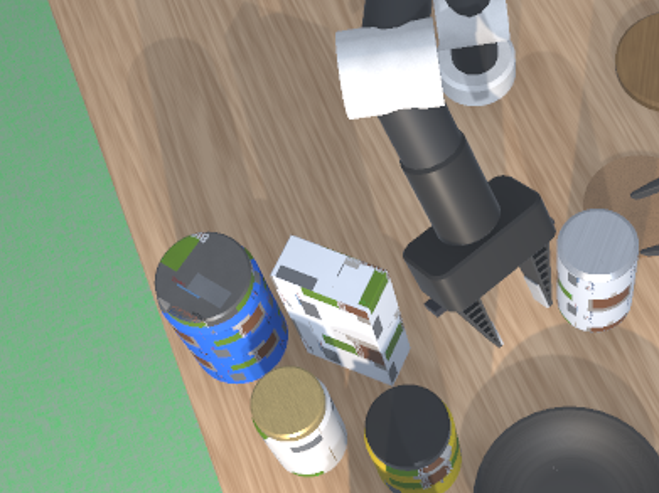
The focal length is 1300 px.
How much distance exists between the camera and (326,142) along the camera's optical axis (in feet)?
4.177

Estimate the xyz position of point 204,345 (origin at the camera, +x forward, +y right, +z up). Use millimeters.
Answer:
(1088, -104, -83)

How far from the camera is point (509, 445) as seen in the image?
1094mm

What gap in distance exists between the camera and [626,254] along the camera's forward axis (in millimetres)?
1045

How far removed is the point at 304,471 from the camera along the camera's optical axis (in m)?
1.114

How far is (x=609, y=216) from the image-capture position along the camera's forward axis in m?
1.061

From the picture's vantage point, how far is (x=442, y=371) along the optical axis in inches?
45.54

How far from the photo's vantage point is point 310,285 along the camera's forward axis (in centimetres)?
101.6

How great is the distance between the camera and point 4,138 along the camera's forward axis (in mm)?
2254

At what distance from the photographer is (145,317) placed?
2070mm
